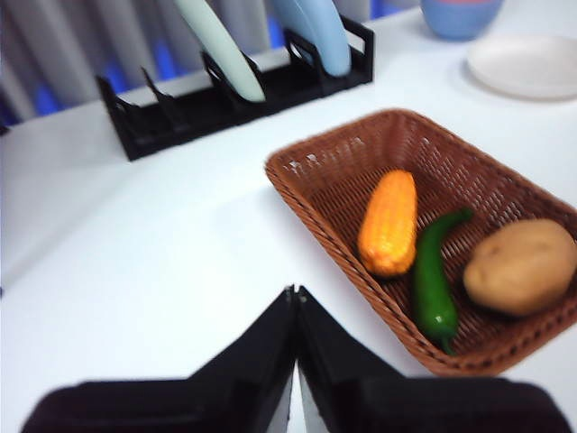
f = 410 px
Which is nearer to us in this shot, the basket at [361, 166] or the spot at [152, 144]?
the basket at [361, 166]
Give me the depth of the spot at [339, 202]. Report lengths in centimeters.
46.2 cm
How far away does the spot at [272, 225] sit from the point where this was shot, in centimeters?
45.7 cm
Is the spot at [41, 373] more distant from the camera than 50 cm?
no
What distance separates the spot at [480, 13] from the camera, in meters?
0.717 m
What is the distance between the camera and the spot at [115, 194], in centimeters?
52.3 cm
